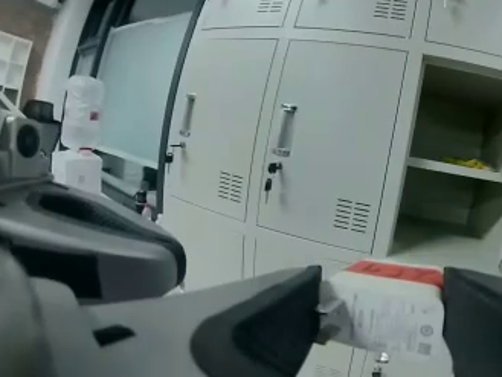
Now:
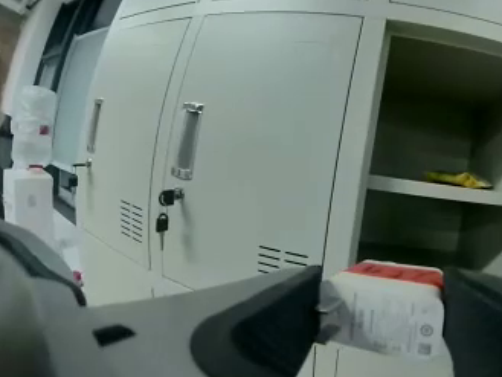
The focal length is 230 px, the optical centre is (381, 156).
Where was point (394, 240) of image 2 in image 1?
[417, 212]
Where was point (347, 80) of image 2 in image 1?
[397, 95]
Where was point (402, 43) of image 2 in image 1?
[433, 68]
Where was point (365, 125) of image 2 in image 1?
[408, 125]
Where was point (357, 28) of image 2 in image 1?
[404, 60]
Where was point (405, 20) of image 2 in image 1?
[435, 55]
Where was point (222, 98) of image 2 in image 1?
[310, 102]
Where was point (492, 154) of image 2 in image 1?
[496, 147]
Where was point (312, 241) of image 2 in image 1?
[373, 198]
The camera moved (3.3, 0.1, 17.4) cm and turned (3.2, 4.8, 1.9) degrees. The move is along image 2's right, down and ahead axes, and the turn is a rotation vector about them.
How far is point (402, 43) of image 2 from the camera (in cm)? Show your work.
Match in image 1: (433, 68)
Lens distortion: too large to triangulate
Depth by eye ≈ 32.9 cm
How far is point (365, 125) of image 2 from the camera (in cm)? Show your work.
Match in image 1: (408, 125)
Lens distortion: small
Corrected for the turn = (408, 125) rotated by (-3.2, -4.8, -1.9) degrees = (388, 138)
Disparity in x = 388 - 365 = 23 px
Pixels from centre = 388 - 381 = 7 px
Depth = (focal length · move right - pixels from centre · move ahead) / disparity = (230 · 3.3 - 7 · 17.4) / 23 = (759 - 121.8) / 23 = 637.2 / 23 = 27.7 cm
